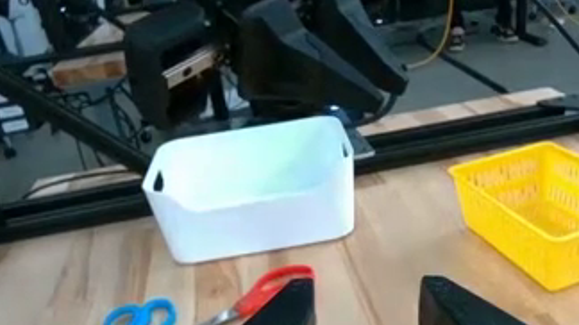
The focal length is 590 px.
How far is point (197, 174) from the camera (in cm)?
63.5
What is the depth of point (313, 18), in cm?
33.0
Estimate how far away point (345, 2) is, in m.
0.32
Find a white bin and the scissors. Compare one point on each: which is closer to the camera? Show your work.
White bin: at (251, 202), depth ~ 52.4 cm
Scissors: at (211, 324), depth ~ 46.1 cm
Depths: 46.1 < 52.4
Closer to the camera: scissors
